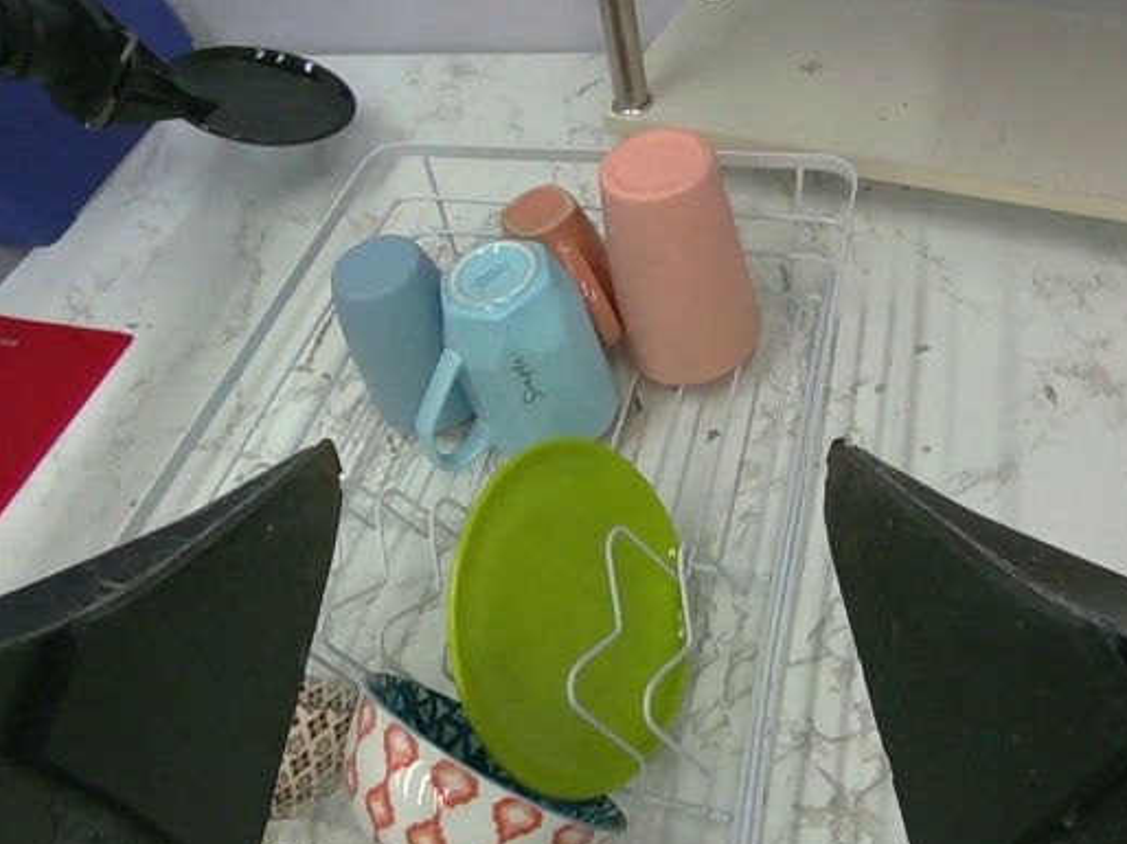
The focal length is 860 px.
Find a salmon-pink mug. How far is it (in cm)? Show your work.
Position in the image: (689, 310)
Opposite edges: (644, 135), (705, 380)
Span in pixels = sqrt((705 - 644)^2 + (380 - 135)^2) = 252 px
True span: about 14.3 cm
Depth = focal length * true span / span in pixels = 860 * 14.3 / 252 = 48.8 cm
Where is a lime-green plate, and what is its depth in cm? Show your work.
Position in the image: (529, 599)
Opposite edges: (567, 441), (567, 799)
Span in pixels = 799 - 441 = 358 px
True span: about 14.5 cm
Depth = focal length * true span / span in pixels = 860 * 14.5 / 358 = 34.8 cm
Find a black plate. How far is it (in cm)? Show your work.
Position in the image: (279, 97)
Opposite edges: (186, 84), (355, 112)
Span in pixels = sqrt((355 - 186)^2 + (112 - 84)^2) = 171 px
True span: about 13.0 cm
Depth = focal length * true span / span in pixels = 860 * 13.0 / 171 = 65.4 cm
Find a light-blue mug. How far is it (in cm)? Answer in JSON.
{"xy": [522, 349], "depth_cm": 42.7}
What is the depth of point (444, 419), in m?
0.475
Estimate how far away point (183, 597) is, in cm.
9.3
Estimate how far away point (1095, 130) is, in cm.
52.0
